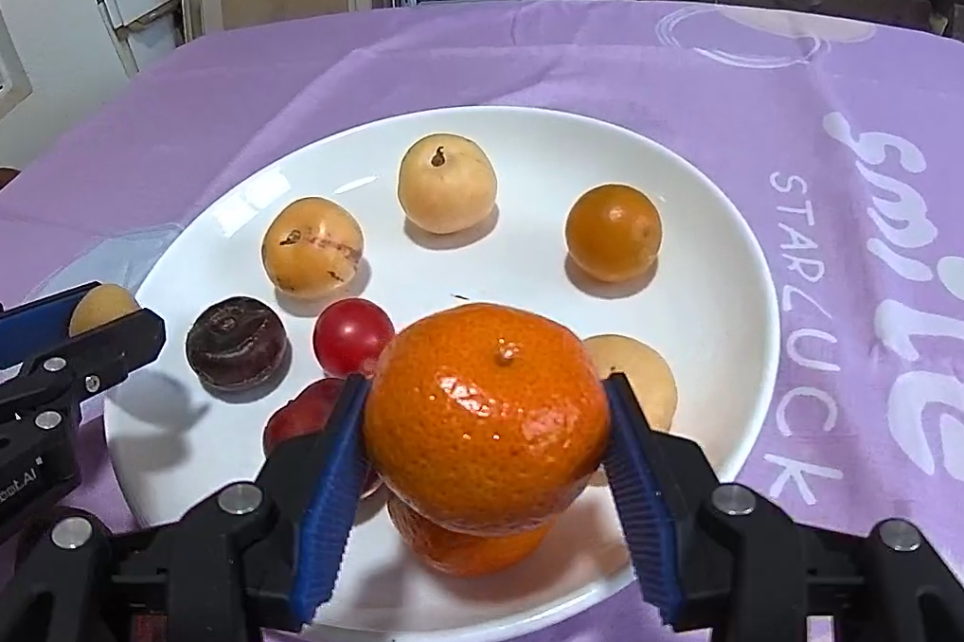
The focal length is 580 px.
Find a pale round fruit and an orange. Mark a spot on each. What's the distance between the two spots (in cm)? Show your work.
Pale round fruit: pixel (448, 183), depth ≈ 25.1 cm
Orange: pixel (485, 422), depth ≈ 9.7 cm
Offset across the image ≈ 6.0 cm
Depth offset = 25.1 - 9.7 = 15.4 cm
Straight-line distance = √(offset across the image² + depth offset²) = √(6.0² + 15.4²) = 16.5 cm
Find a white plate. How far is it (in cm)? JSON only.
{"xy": [706, 311], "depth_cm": 20.4}
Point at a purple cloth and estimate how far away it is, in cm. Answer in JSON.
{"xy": [901, 273], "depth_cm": 22.1}
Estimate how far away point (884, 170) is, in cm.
27.9
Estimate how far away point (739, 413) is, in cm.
15.5
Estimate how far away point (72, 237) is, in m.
0.352
